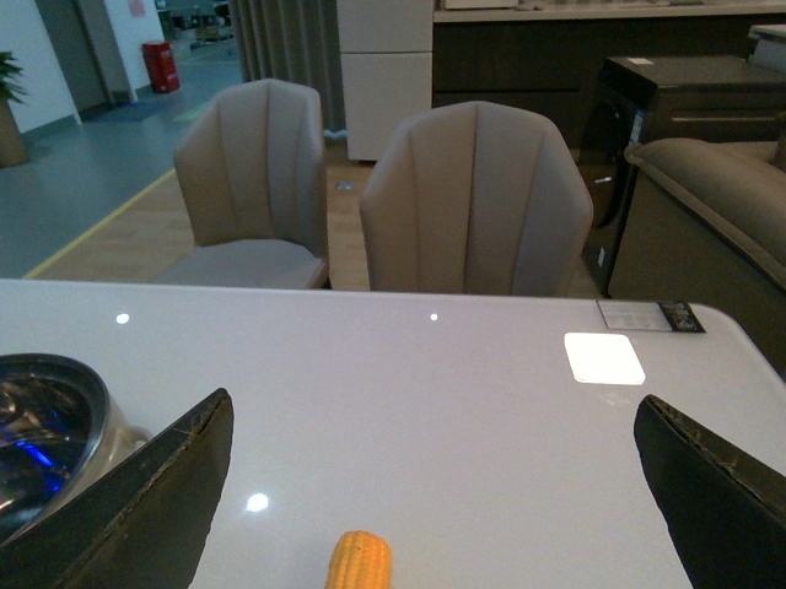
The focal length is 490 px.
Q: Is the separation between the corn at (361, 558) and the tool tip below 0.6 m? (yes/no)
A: yes
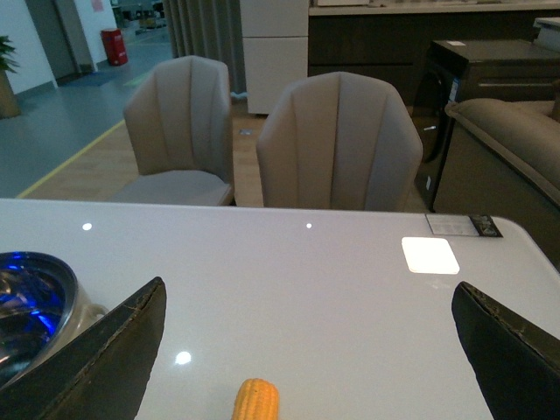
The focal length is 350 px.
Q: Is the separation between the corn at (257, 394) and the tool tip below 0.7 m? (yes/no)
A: yes
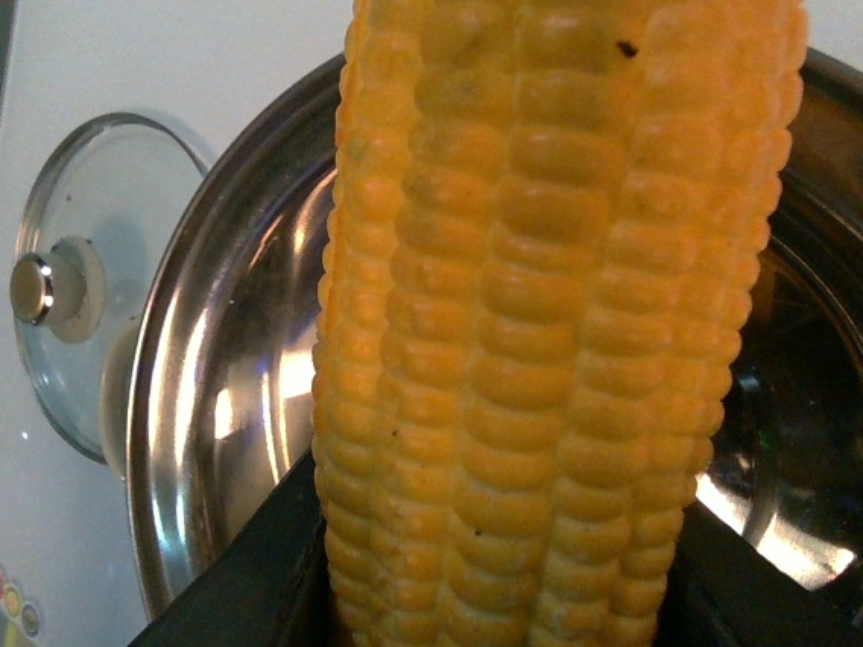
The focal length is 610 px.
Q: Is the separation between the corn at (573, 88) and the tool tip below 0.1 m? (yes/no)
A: yes
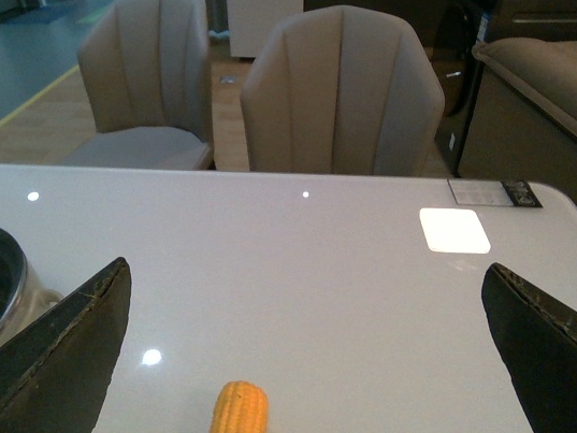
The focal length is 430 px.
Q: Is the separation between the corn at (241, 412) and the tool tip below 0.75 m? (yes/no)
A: yes
